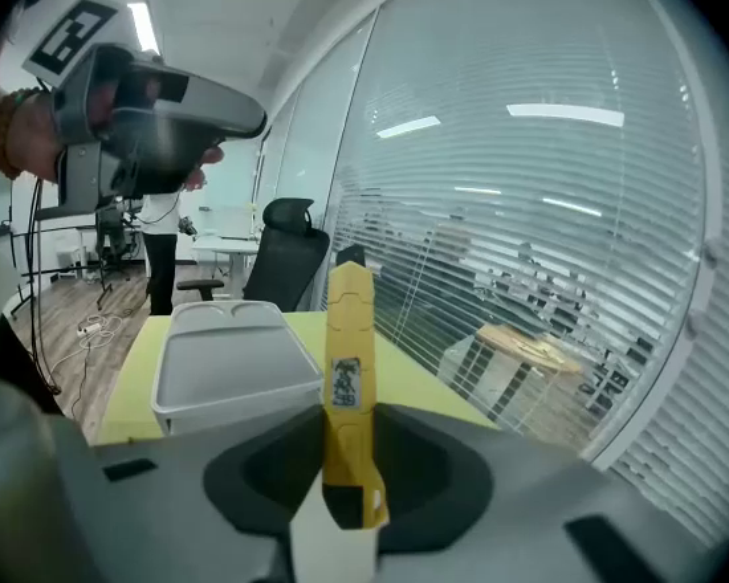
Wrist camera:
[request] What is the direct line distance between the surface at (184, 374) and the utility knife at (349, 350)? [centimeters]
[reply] Approximately 20 centimeters.
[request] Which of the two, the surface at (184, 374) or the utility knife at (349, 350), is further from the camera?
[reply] The surface at (184, 374).
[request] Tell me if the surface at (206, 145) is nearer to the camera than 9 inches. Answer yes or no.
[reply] Yes.
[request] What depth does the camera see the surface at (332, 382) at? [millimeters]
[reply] Approximately 103 millimeters.
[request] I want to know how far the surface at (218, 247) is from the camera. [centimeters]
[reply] Approximately 100 centimeters.
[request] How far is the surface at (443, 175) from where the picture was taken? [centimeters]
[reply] Approximately 44 centimeters.
